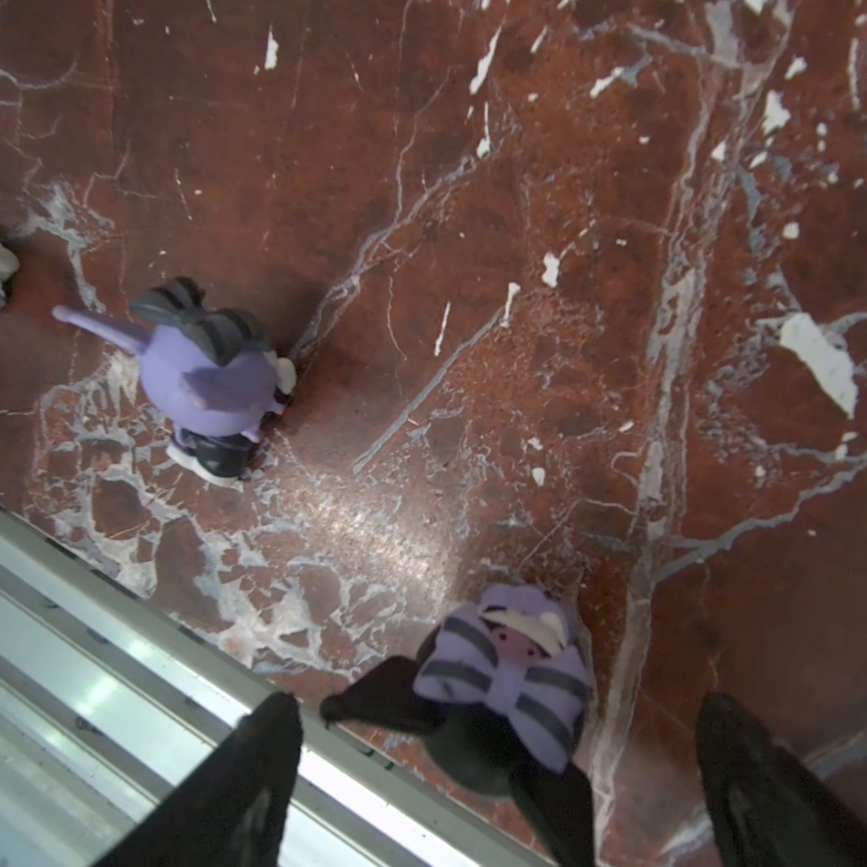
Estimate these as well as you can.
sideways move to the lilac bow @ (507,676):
right by 0.5 centimeters
